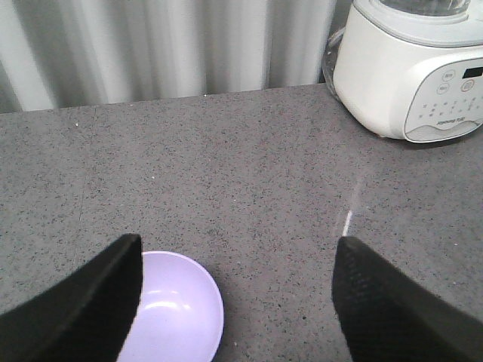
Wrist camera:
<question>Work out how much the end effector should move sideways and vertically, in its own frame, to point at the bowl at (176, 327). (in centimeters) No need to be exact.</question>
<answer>6 centimeters left and 20 centimeters down</answer>
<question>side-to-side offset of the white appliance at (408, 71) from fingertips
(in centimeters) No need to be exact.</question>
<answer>22 centimeters right</answer>
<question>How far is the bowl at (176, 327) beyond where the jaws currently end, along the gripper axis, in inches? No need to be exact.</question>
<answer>7 inches</answer>
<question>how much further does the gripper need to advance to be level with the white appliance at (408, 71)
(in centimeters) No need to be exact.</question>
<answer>39 centimeters</answer>
